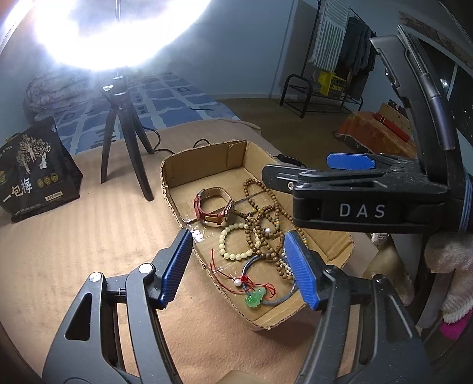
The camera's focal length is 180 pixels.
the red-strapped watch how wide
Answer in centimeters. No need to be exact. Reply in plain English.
The estimated width of the red-strapped watch is 6cm.
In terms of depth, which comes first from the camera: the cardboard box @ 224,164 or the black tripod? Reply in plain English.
Between the cardboard box @ 224,164 and the black tripod, the one closer to the camera is the black tripod.
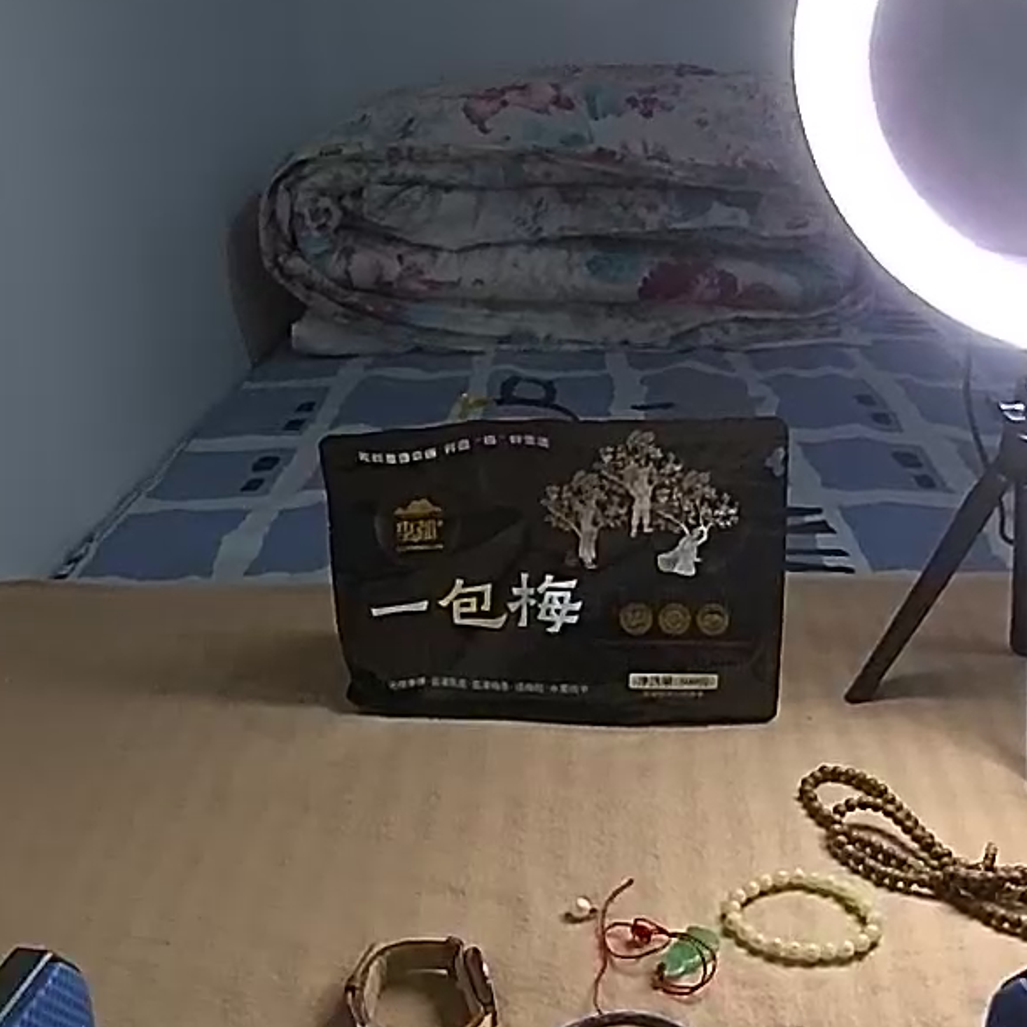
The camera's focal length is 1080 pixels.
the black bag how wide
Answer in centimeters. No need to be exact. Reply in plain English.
The estimated width of the black bag is 16cm.
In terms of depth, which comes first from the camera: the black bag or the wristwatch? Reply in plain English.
Between the black bag and the wristwatch, the one closer to the camera is the wristwatch.
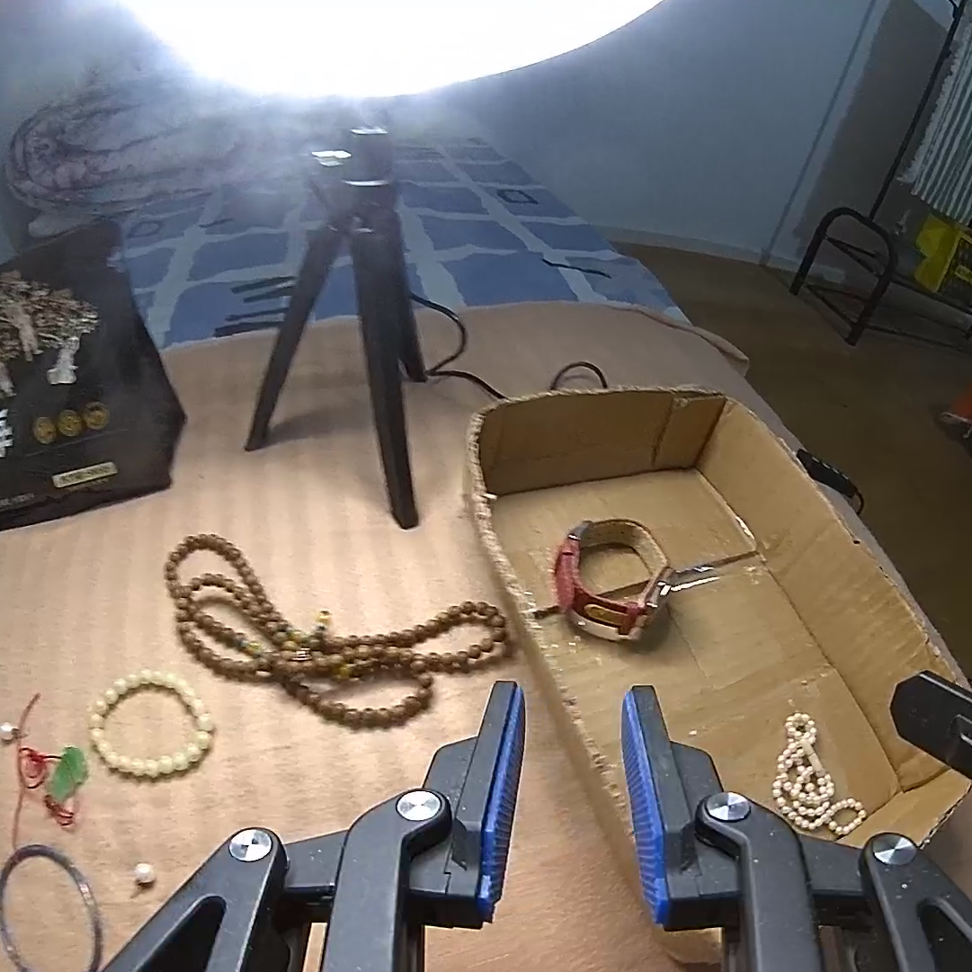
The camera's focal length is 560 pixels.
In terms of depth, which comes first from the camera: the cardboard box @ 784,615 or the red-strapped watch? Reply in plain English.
Between the cardboard box @ 784,615 and the red-strapped watch, the one closer to the camera is the red-strapped watch.
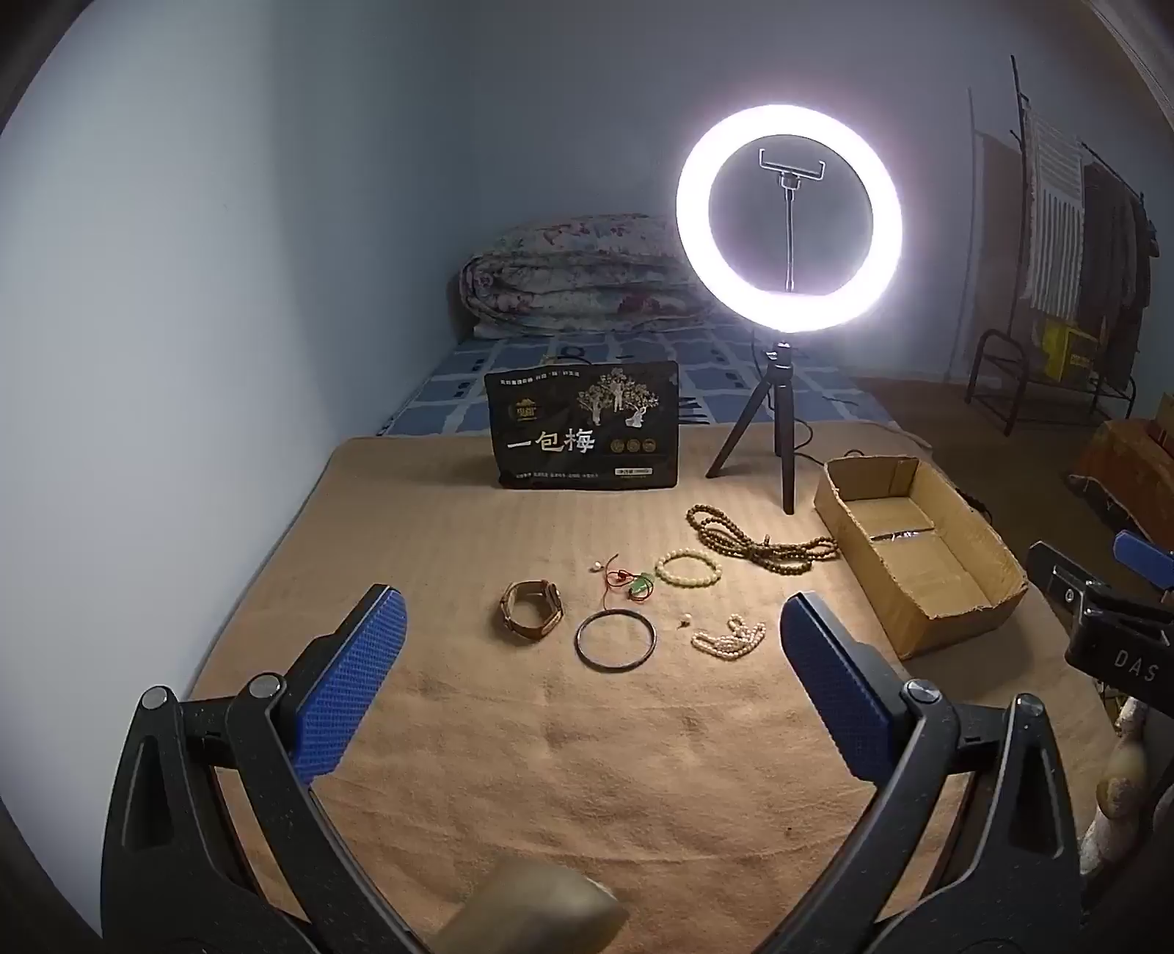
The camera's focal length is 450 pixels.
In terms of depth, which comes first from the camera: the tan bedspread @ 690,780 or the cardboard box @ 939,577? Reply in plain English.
Between the tan bedspread @ 690,780 and the cardboard box @ 939,577, the one closer to the camera is the tan bedspread.
